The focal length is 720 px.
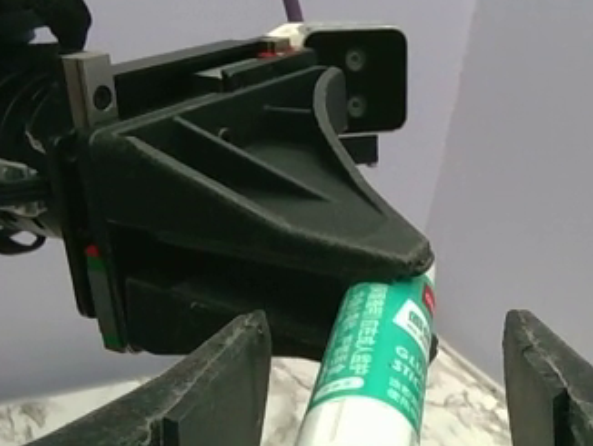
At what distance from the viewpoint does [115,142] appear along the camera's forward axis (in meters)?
0.171

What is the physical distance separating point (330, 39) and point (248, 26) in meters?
0.487

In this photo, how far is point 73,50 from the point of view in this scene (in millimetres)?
243

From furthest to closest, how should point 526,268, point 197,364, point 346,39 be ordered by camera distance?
point 526,268, point 346,39, point 197,364

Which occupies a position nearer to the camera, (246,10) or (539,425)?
(539,425)

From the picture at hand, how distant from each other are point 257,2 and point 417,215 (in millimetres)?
374

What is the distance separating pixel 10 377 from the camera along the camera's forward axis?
769 mm

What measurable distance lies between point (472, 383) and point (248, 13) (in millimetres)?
501

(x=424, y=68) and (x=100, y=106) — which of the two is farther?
(x=424, y=68)

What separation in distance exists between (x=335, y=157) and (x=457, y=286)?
78.4 cm

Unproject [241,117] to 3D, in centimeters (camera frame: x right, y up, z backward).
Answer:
(-1.5, 2.9, -20.5)

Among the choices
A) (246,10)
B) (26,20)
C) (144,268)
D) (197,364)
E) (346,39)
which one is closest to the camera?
(197,364)

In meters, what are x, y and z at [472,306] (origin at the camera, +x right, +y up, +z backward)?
(0.232, -0.110, -0.918)

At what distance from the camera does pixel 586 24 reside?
0.729m

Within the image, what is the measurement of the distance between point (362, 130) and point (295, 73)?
2.59 inches

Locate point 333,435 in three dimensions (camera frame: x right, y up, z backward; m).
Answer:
(0.005, -0.030, -0.102)

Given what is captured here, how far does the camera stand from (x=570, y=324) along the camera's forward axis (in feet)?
2.459

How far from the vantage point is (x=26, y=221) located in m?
0.236

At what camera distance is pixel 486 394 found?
83.8cm

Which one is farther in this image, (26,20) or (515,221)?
(515,221)

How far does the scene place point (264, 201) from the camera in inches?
6.75

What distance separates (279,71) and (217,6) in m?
0.512

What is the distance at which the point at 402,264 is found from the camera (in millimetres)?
142
